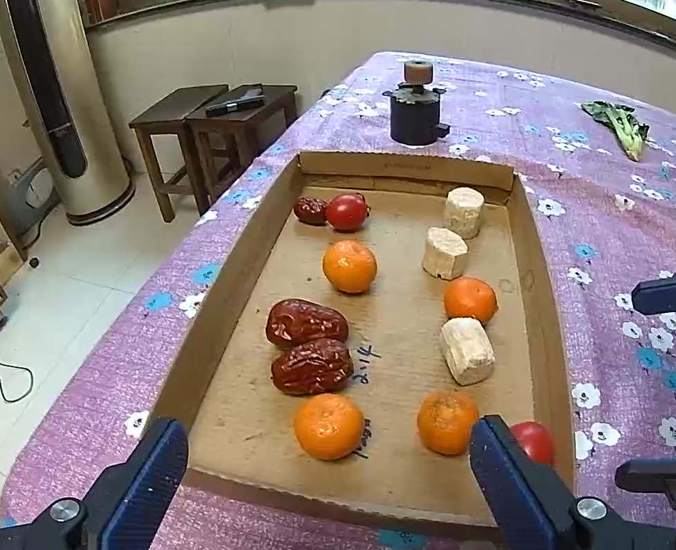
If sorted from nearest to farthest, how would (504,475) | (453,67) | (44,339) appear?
(504,475) → (453,67) → (44,339)

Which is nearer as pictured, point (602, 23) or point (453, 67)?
point (453, 67)

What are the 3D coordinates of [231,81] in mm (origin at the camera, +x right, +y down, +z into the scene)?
(-427, -795, 1591)

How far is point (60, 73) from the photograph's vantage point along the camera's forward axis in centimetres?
134.5

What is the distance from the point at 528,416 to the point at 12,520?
320 millimetres

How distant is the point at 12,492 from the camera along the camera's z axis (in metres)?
0.182

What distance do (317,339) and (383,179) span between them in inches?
8.11

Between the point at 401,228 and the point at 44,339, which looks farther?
the point at 44,339

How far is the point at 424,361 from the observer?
0.251 m

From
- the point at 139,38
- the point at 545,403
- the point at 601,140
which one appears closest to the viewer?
the point at 545,403

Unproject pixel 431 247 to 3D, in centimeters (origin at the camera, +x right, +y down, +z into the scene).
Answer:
(6.6, -2.0, 29.6)

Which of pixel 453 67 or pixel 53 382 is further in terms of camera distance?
pixel 53 382

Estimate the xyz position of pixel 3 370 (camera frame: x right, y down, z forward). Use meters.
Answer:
(-1.198, 0.317, 1.165)

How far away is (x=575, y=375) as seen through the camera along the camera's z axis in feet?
0.787

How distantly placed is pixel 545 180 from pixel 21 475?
521 mm

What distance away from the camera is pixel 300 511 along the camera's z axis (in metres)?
0.181

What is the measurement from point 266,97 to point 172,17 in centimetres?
60.7

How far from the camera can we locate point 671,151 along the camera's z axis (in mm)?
496

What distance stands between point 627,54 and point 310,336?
1.485 meters

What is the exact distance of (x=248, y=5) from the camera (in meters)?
1.356

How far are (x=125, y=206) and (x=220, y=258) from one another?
5.922 ft

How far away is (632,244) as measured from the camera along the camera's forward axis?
335 millimetres

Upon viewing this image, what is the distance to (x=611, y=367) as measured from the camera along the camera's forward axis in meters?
0.242
